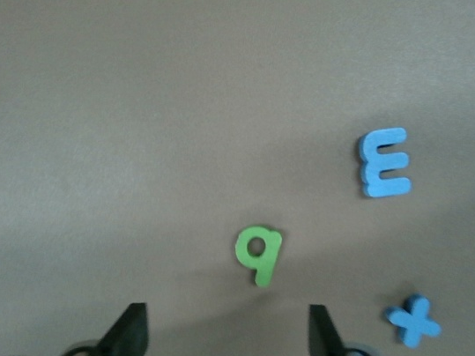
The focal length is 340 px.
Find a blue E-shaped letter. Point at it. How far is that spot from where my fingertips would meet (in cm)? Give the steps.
Where the fingertips would meet: pixel (227, 329), depth ≈ 16.4 cm
Blue E-shaped letter: pixel (378, 187), depth ≈ 18.5 cm
Ahead = object depth - fingertip depth = 18.5 - 16.4 = 2.1 cm
Right of the fingertips ≈ 8.1 cm
Down from the fingertips ≈ -6.9 cm
Total distance = sqrt(ahead^2 + right^2 + down^2) = sqrt(2.1^2 + 8.1^2 + (-6.9)^2) = 10.8 cm
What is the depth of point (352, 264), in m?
0.196
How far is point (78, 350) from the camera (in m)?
0.111
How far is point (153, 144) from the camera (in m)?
0.191
